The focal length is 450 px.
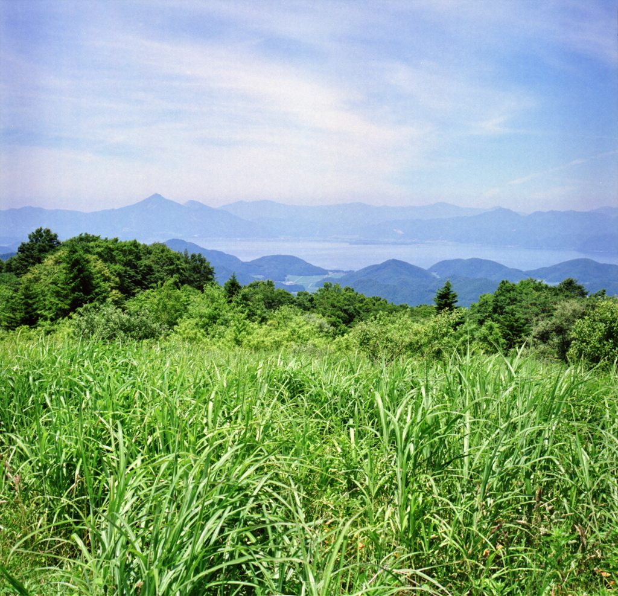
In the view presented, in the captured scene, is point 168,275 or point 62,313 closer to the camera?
point 62,313

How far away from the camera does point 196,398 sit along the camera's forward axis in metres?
2.82

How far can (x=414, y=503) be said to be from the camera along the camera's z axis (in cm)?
187

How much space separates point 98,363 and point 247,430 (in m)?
2.05

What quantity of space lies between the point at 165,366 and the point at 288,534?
2.08 m

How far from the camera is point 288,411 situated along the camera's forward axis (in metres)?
2.96

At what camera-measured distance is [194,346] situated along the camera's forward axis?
19.7ft

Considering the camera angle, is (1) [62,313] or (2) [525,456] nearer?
(2) [525,456]

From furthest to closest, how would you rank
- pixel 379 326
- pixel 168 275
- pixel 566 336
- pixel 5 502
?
pixel 168 275 → pixel 566 336 → pixel 379 326 → pixel 5 502

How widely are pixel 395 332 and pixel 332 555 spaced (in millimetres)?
19624

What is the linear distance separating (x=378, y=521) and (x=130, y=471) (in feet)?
3.80

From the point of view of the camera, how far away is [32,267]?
5181 cm

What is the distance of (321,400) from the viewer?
10.5 ft

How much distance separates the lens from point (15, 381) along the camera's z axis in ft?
10.2

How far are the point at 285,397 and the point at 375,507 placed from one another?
1156 millimetres

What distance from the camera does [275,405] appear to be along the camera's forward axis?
3.04 m

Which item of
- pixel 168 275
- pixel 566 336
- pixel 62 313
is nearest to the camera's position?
pixel 566 336

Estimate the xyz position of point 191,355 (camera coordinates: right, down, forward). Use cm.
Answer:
(-113, 56, 430)

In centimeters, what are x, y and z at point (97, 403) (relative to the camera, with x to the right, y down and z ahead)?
(-126, 62, 265)

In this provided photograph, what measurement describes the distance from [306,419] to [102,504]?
3.79 ft

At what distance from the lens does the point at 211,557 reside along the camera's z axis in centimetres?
173

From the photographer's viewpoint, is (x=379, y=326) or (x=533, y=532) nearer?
(x=533, y=532)

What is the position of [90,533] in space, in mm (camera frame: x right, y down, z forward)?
(-833, 898, 1700)
